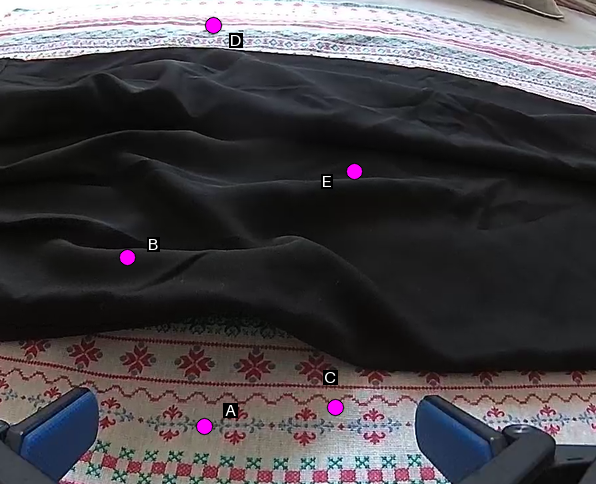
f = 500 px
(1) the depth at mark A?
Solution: approx. 0.201 meters
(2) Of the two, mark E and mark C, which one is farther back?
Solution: mark E
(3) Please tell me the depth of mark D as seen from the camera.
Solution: approx. 0.582 meters
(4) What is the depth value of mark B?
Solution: approx. 0.249 meters
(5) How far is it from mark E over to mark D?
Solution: approx. 0.362 meters
